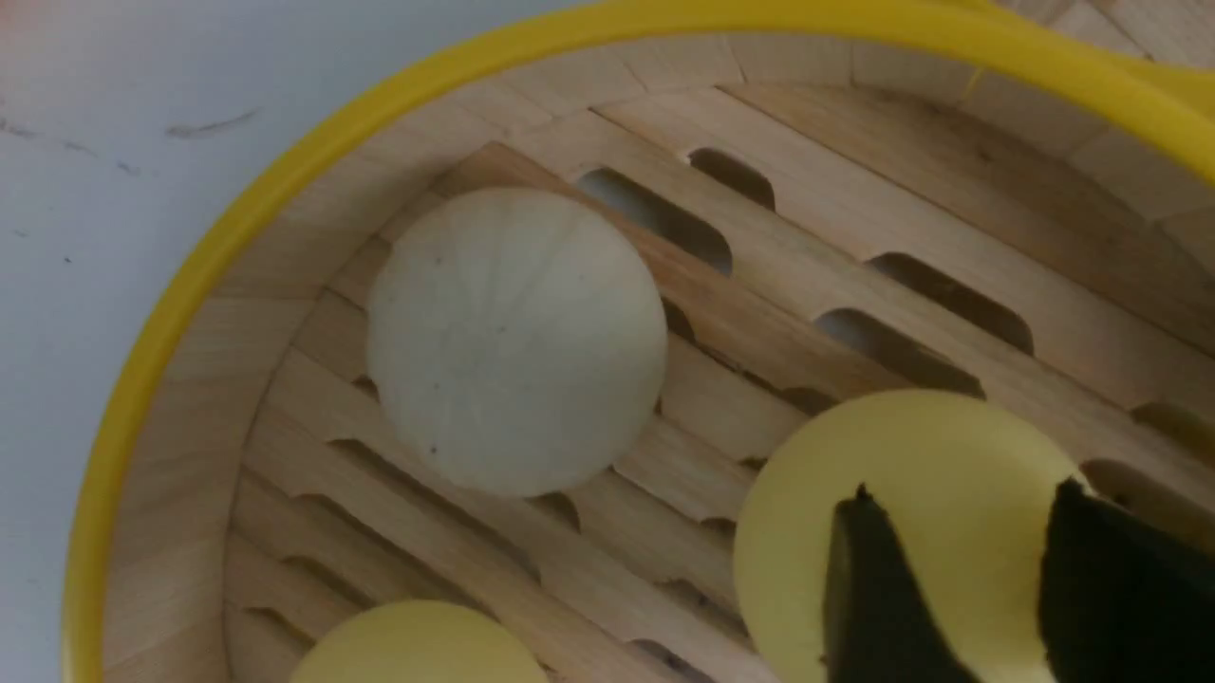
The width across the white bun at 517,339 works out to 5.2 cm.
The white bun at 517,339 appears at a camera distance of 13.8 cm.
